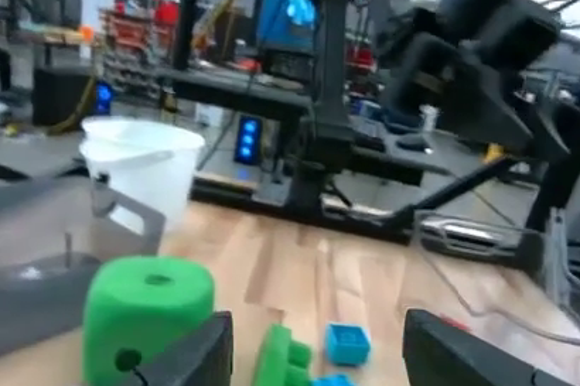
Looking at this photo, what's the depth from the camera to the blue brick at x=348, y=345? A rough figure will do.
The estimated depth of the blue brick at x=348, y=345 from the camera is 380 mm.
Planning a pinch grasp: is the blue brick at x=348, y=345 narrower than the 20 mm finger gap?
No.
